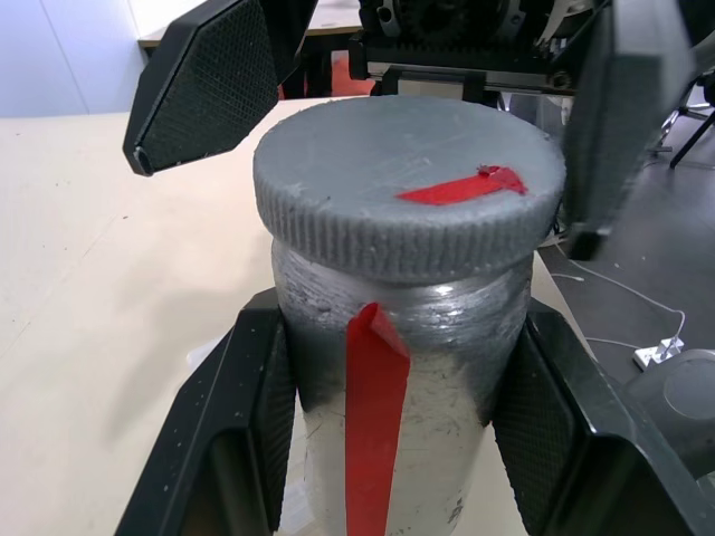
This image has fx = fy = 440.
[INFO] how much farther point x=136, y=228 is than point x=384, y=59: 11 inches
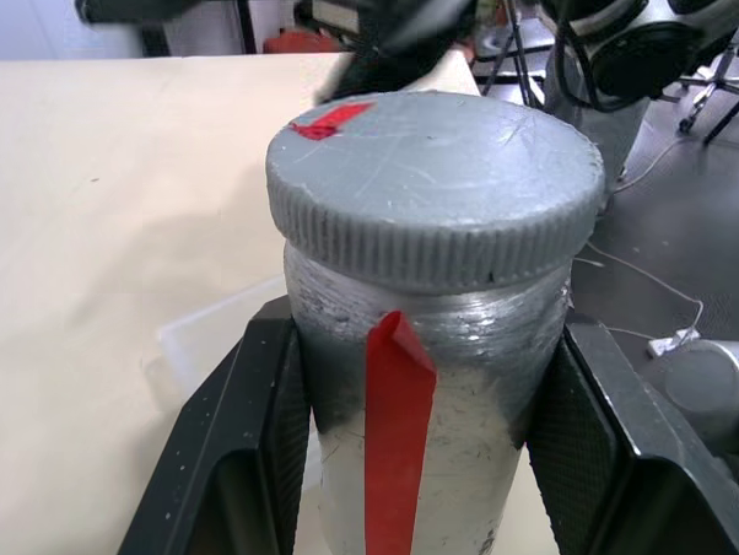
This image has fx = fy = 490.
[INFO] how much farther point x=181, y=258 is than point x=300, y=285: 10 inches
